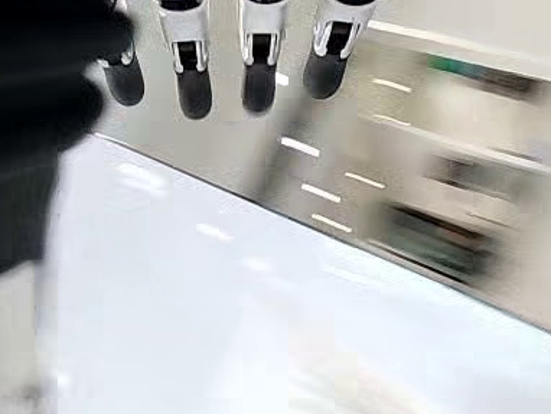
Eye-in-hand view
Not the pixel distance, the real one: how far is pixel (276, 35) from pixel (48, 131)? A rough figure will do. Roughly 13 centimetres.
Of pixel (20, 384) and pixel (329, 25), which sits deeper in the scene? Pixel (329, 25) is the farther one.
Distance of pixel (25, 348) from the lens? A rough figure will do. 7 centimetres or so.
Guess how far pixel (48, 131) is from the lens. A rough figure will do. 6 centimetres or so.
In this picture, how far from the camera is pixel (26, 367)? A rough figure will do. Depth: 8 centimetres.
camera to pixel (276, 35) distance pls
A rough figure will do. 17 centimetres from the camera.
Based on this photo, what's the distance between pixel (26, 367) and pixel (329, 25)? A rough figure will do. Around 14 centimetres, point to point.
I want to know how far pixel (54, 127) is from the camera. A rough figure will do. It's about 6 centimetres away.
